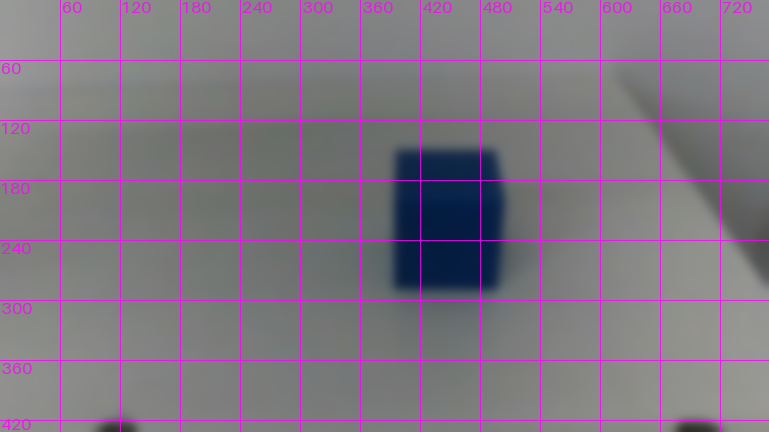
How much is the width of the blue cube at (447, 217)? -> 2 inches
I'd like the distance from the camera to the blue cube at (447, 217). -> 15 inches
